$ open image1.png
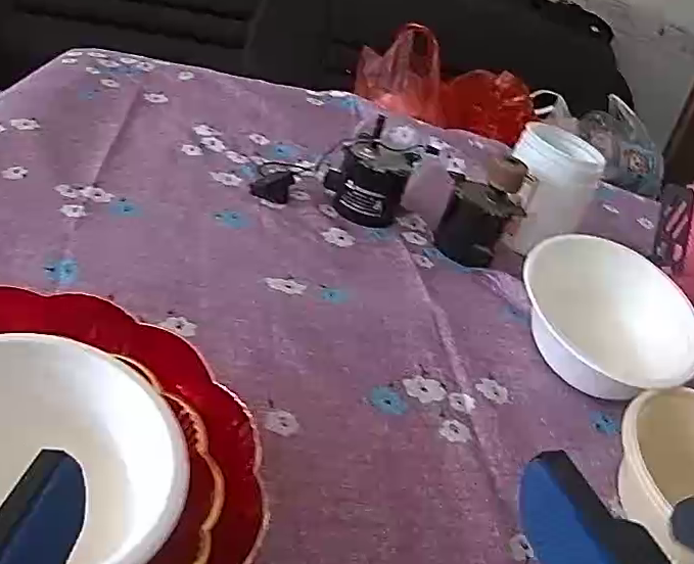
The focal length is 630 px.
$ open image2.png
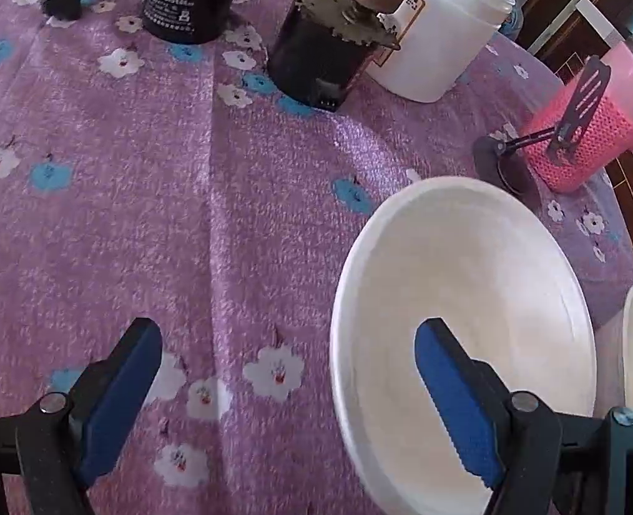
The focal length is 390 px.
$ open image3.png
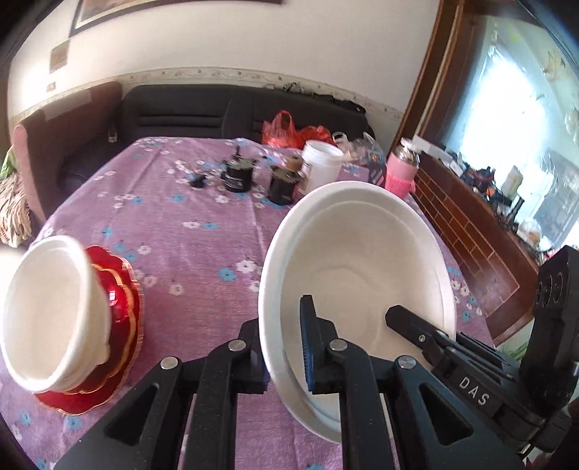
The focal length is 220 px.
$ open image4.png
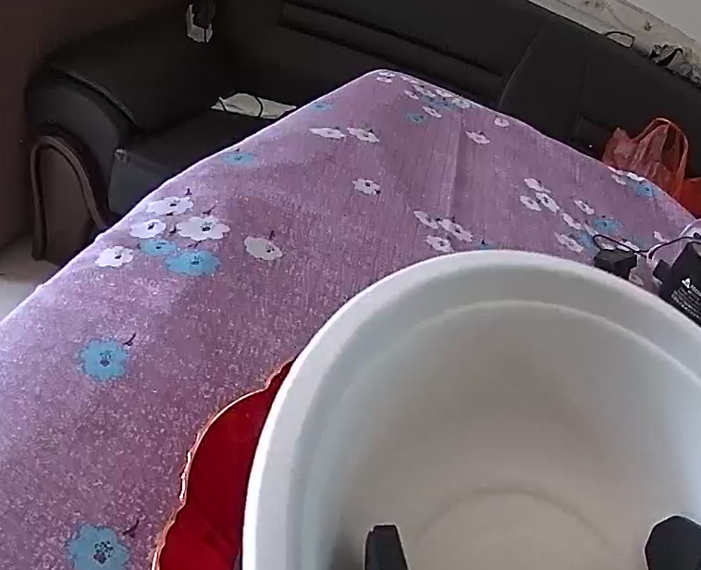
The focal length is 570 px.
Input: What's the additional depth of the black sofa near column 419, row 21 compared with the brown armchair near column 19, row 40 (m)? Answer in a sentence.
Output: Along the optical axis, the black sofa near column 419, row 21 is offset behind the brown armchair near column 19, row 40 by 0.38 m.
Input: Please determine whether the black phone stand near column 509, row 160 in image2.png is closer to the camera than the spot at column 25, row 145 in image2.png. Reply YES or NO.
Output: NO
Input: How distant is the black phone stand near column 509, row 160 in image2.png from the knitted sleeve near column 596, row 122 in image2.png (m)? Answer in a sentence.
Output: The knitted sleeve near column 596, row 122 in image2.png and the black phone stand near column 509, row 160 in image2.png are 0.09 m apart.
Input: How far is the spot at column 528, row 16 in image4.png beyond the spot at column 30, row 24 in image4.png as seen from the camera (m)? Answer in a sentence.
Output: Depth-wise, the spot at column 528, row 16 in image4.png exceeds the spot at column 30, row 24 in image4.png by 0.35 m.
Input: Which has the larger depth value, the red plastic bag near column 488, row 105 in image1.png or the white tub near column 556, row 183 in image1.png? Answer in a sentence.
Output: Of the red plastic bag near column 488, row 105 in image1.png and the white tub near column 556, row 183 in image1.png, the more remote from the camera is the red plastic bag.
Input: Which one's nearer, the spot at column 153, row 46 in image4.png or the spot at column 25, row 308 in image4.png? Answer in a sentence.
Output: Of the spot at column 153, row 46 in image4.png and the spot at column 25, row 308 in image4.png, the one in front from the camera's view is the spot at column 25, row 308 in image4.png.
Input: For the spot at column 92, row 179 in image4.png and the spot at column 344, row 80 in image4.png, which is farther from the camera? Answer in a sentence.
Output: In terms of distance to the camera, between the spot at column 92, row 179 in image4.png and the spot at column 344, row 80 in image4.png the larger belongs to the spot at column 344, row 80 in image4.png.
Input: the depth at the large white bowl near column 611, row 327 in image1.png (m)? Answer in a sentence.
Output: Looking through the camera, the large white bowl near column 611, row 327 in image1.png is about 0.47 m away.
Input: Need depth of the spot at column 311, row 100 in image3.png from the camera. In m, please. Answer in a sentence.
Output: The depth of the spot at column 311, row 100 in image3.png is 1.27 m.
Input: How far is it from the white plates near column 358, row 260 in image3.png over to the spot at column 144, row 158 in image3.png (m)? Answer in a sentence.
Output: The vector from the white plates near column 358, row 260 in image3.png to the spot at column 144, row 158 in image3.png has a length of 0.56 m.
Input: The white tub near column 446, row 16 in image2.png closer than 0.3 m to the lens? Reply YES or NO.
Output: YES
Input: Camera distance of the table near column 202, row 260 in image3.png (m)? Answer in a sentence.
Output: Seen from the camera, the table near column 202, row 260 in image3.png lies at a depth of 0.29 m.
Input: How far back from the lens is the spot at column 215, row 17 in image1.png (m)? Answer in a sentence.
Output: The estimated depth of the spot at column 215, row 17 in image1.png from the camera is 1.42 m.
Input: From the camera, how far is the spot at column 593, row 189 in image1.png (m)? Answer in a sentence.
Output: The range from the camera to the spot at column 593, row 189 in image1.png is 0.54 m.
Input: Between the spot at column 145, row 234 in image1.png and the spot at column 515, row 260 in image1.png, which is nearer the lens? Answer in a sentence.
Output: When the spot at column 515, row 260 in image1.png and the spot at column 145, row 234 in image1.png are compared by distance to the camera, the closer is the spot at column 145, row 234 in image1.png.
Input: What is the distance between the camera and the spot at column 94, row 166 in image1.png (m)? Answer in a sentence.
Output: The photo places the spot at column 94, row 166 in image1.png at a depth of 0.48 m.
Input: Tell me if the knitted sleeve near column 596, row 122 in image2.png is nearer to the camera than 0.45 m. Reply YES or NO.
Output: YES
